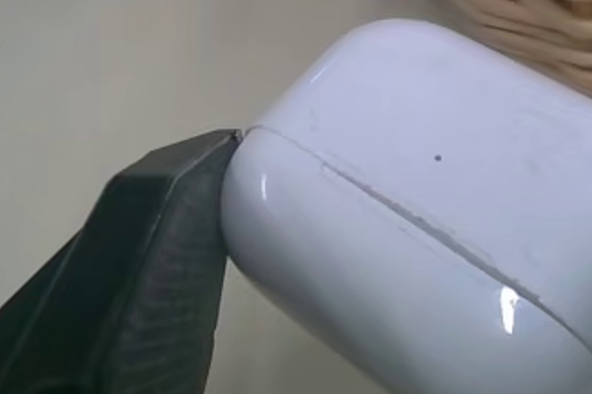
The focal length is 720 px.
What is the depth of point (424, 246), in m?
0.076
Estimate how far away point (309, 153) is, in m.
0.085
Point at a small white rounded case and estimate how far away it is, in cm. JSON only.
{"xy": [453, 222], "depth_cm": 7.8}
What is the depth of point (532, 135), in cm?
8.6
